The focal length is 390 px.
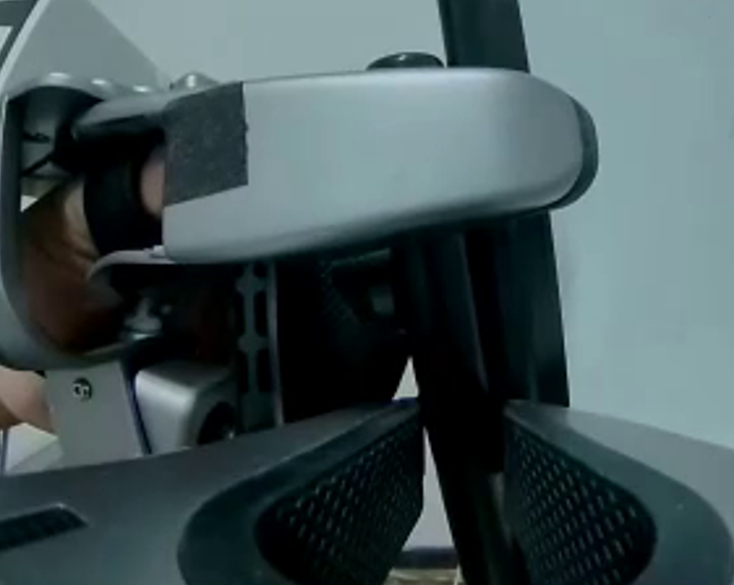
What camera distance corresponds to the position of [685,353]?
62.8cm

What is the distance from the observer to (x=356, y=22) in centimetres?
73.9

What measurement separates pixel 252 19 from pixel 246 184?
39.46 inches

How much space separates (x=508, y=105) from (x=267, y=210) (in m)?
0.050

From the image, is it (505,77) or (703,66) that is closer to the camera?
(505,77)

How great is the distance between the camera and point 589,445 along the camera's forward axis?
0.255 feet

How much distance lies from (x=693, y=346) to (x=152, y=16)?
4.926 feet

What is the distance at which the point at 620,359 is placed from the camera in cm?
66.6

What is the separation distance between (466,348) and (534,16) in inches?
29.98

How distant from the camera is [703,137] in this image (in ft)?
1.756

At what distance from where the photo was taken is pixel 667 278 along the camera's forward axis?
23.77 inches

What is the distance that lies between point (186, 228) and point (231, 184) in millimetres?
13

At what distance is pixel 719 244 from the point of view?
0.573m

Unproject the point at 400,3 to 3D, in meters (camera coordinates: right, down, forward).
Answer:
(0.043, -0.605, 0.695)

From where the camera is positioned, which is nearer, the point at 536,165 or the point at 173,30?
the point at 536,165

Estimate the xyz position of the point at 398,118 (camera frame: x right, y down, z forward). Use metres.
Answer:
(0.005, -0.032, 0.069)

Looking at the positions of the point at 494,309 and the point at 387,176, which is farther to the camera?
the point at 494,309

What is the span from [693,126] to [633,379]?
0.530 meters

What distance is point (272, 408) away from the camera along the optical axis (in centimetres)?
14.3

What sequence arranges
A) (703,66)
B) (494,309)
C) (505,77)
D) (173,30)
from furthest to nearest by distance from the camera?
1. (173,30)
2. (703,66)
3. (494,309)
4. (505,77)

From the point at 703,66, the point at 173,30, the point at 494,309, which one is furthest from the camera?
the point at 173,30

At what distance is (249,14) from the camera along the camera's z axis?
815 mm

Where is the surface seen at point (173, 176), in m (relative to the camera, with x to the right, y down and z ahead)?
(-0.040, -0.022, 0.077)
